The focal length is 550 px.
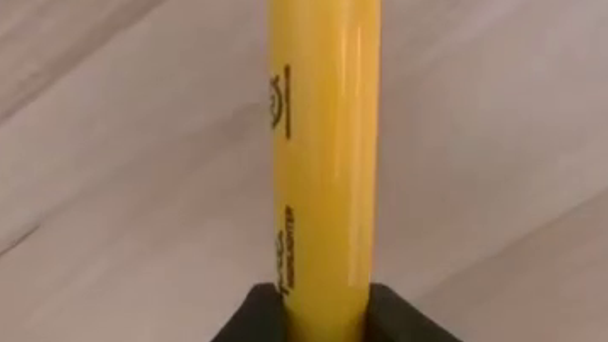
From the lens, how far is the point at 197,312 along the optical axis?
0.135m

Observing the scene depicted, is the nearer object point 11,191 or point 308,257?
point 308,257

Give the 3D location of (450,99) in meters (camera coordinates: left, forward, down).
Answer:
(-0.033, 0.133, -0.016)

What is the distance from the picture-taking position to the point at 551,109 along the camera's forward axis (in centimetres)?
13.5

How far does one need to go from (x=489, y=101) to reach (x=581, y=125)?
23 millimetres

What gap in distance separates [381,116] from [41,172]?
0.081m

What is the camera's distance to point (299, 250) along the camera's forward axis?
0.087m

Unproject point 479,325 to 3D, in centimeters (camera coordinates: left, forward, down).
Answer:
(-4.5, 14.3, 4.0)

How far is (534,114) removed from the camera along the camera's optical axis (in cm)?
13.5

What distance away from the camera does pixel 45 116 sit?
124 millimetres

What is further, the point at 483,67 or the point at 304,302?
the point at 483,67

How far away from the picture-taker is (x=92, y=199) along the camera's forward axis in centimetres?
12.8

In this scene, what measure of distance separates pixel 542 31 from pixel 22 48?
11.7 cm

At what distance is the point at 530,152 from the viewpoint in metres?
0.136

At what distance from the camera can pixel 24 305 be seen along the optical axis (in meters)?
0.131

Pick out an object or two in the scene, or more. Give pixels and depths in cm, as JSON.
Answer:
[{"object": "yellow marker", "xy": [326, 108], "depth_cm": 8.3}]
